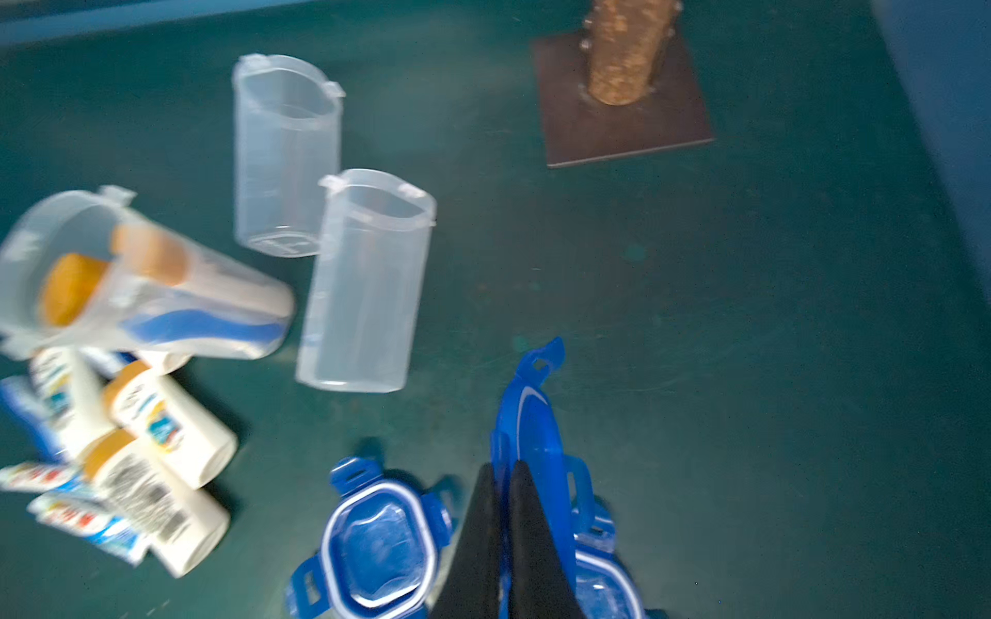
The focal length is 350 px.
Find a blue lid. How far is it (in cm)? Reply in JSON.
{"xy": [369, 574], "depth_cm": 24.7}
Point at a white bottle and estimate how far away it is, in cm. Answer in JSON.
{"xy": [149, 405], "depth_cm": 27.8}
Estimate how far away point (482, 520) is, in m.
0.073
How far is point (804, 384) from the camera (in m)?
0.252
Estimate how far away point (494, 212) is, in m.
0.317
